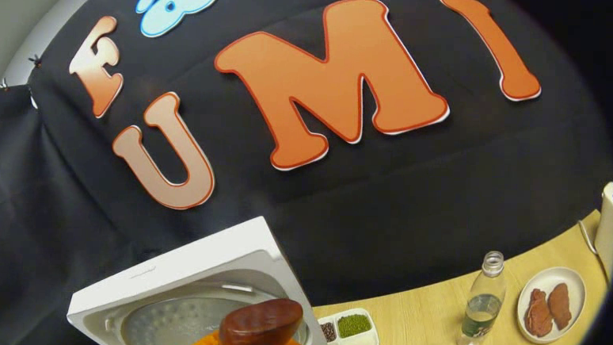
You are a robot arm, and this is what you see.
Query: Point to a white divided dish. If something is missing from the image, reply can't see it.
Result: column 349, row 337
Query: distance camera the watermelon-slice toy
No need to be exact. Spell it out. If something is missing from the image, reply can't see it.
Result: can't see it
